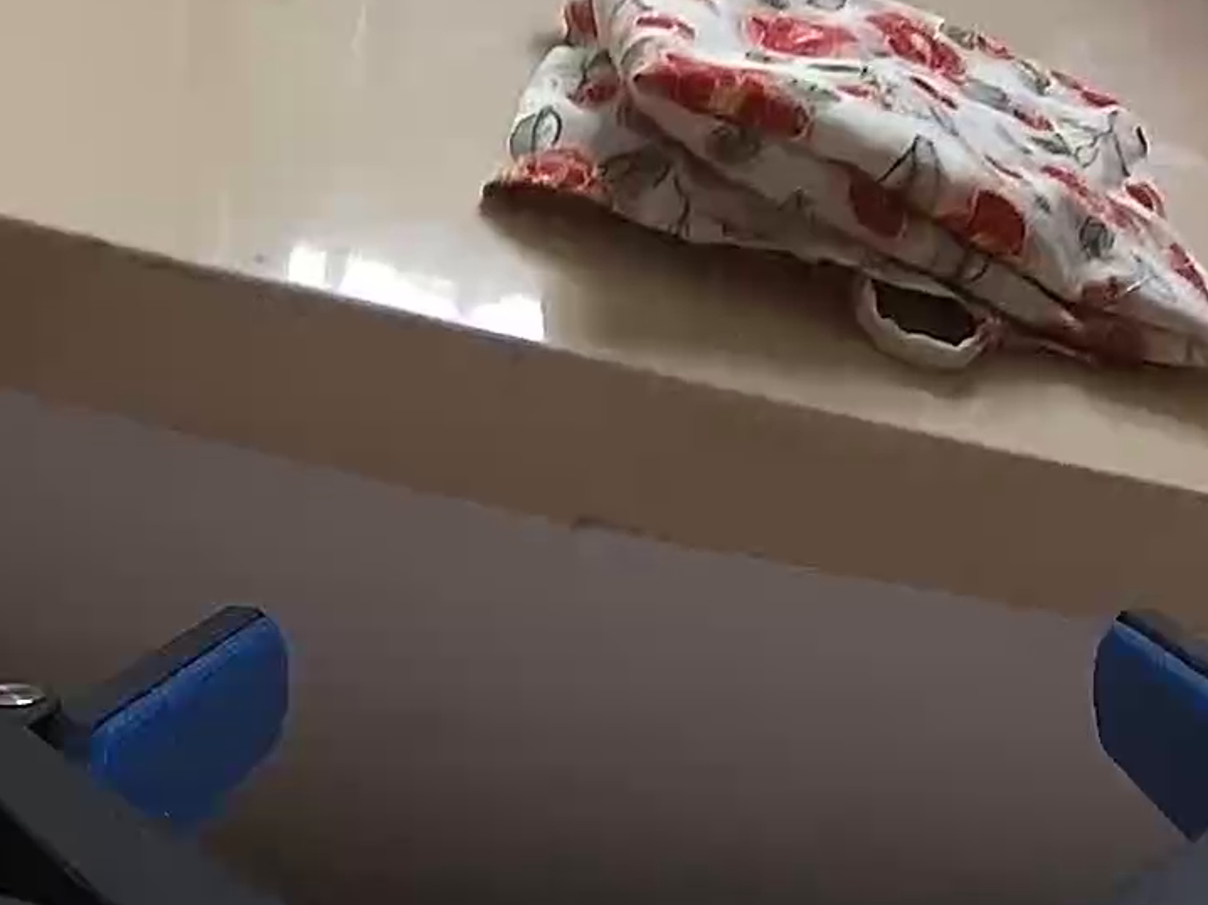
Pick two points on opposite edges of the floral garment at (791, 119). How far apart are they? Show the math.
Physical span ≈ 16.4 cm
Endpoints: (551, 52), (1168, 225)
Span in the image = √((1168 - 551)² + (225 - 52)²) = 641 px
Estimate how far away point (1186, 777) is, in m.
0.107
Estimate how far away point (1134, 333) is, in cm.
27.6
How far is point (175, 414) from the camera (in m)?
0.225
